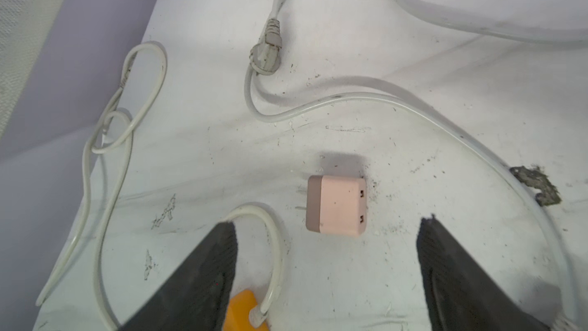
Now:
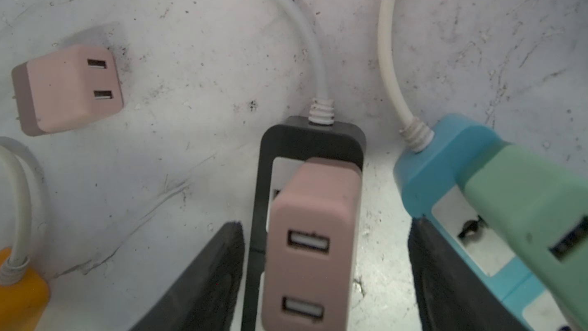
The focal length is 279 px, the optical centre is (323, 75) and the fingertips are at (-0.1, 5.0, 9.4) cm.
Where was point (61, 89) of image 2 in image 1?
[343, 209]
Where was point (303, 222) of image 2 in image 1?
out of view
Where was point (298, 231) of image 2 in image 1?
out of view
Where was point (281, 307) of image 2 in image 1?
out of view
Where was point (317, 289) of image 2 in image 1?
out of view
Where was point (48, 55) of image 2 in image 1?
[337, 179]
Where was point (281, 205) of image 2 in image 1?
out of view
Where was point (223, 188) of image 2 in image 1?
out of view
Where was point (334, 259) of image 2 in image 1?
out of view
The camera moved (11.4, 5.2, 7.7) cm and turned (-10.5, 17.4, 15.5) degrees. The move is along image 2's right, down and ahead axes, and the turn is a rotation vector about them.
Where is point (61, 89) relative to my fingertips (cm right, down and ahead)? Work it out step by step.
Match in image 1: (343, 209)
Lens distortion: small
Corrected for the turn = (343, 209) rotated by (10.5, -17.4, -15.5) degrees = (286, 153)
Shift in x = 286 - 61 = 225 px
Pixels from centre = 286 - 323 = -37 px
Depth = (focal length * move right - pixels from centre * move ahead) / shift = (279 * 11.4 - (-37) * 7.7) / 225 = (3180.6 - (-284.9)) / 225 = 3465.5 / 225 = 15.4 cm
Right of the camera = (x - centre x) * depth / focal length = (61 - 323) * 15.4 / 279 = -14.5 cm
Down from the camera = (y - centre y) * depth / focal length = (89 - 75) * 15.4 / 279 = 0.8 cm
Offset = (right, down, depth) - fingertips = (-14.5, 0.8, 15.4) - (-0.1, 5.0, 9.4) = (-14.4, -4.2, 6.0) cm
Between the fingers? no
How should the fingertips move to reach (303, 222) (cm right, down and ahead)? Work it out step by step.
Match in image 1: out of view, so can't triangulate
Estimated depth: about 8.0 cm
Right of the camera: about -0.6 cm
Down from the camera: about 4.0 cm
Offset = (right, down, depth) - fingertips = (-0.6, 4.0, 8.0) - (-0.1, 5.0, 9.4) = (-0.5, -1.0, -1.4) cm
Between the fingers? maybe
